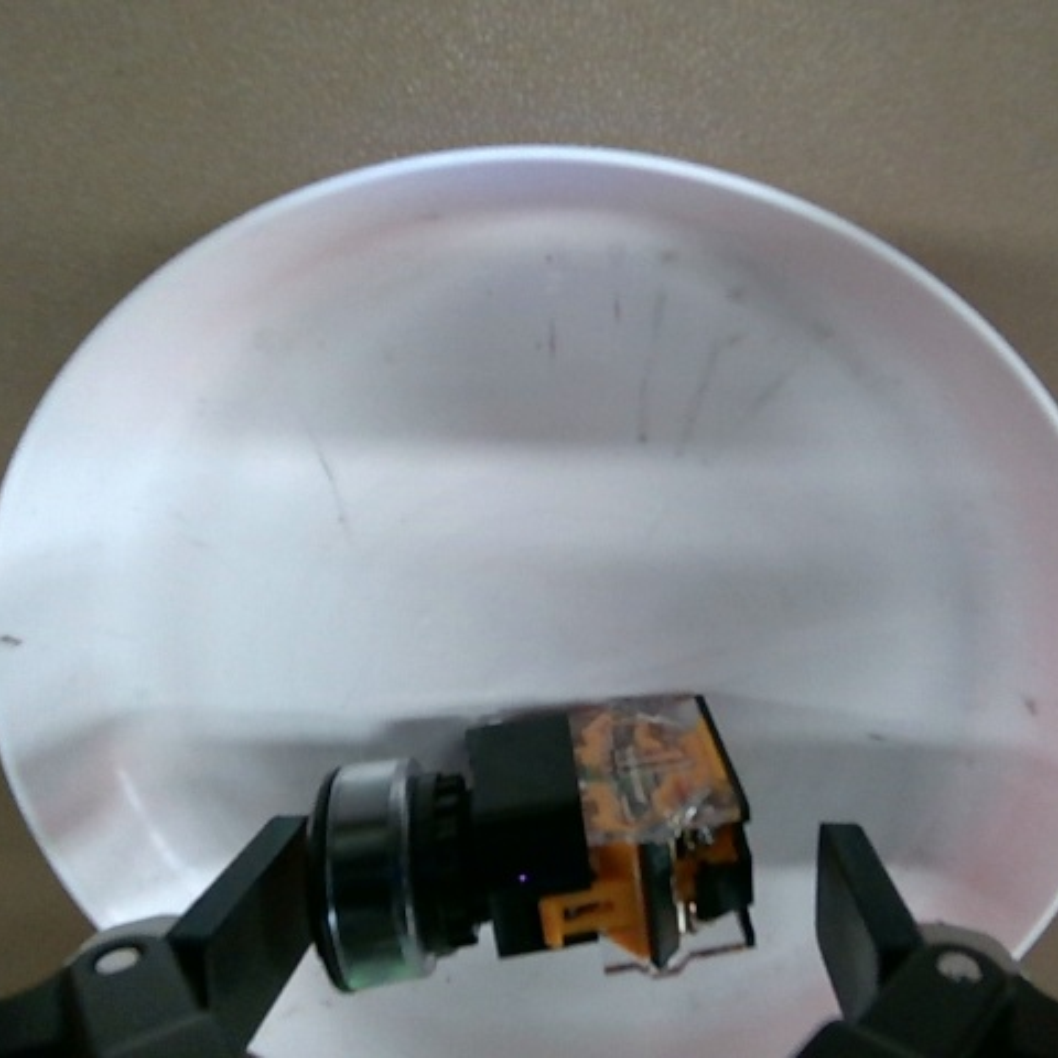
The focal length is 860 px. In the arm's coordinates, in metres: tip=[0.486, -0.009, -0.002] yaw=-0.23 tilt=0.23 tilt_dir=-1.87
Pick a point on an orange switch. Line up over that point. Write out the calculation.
Orange switch: pixel (541, 847)
Spot straight below the gripper: (576, 838)
Error right in the picture: about -0.003 m
Error up in the picture: about 0.023 m
Picture right, in the arm's axes = (cos(yaw), sin(yaw)) = (cos(-0.23), sin(-0.23)) = (0.974, -0.228)
Picture up, in the arm's axes = (-sin(yaw), cos(yaw)) = (0.228, 0.974)
Move = error right * picture right + error up * picture up = -0.003 * (0.974, -0.228) + 0.023 * (0.228, 0.974) = (0.002, 0.023) m
Target = tip + move = (0.486, -0.009) + (0.002, 0.023) = (0.488, 0.014) m
Distance to move = sqrt(0.002^2 + 0.023^2) = 0.023 m
Lined up to begin with (within 0.02 m)? 0.023 >= 0.02, so no
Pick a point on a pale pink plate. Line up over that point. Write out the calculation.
Pale pink plate: pixel (563, 441)
Spot straight below the gripper: (576, 838)
Error right in the picture: about 0.000 m
Error up in the picture: about 0.079 m
Picture right, in the arm's axes = (cos(yaw), sin(yaw)) = (cos(-0.23), sin(-0.23)) = (0.974, -0.228)
Picture up, in the arm's axes = (-sin(yaw), cos(yaw)) = (0.228, 0.974)
Move = error right * picture right + error up * picture up = 0.000 * (0.974, -0.228) + 0.079 * (0.228, 0.974) = (0.018, 0.077) m
Target = tip + move = (0.486, -0.009) + (0.018, 0.077) = (0.504, 0.068) m
Distance to move = sqrt(0.018^2 + 0.077^2) = 0.079 m
Lined up to begin with (within 0.02 m)? 0.079 >= 0.02, so no
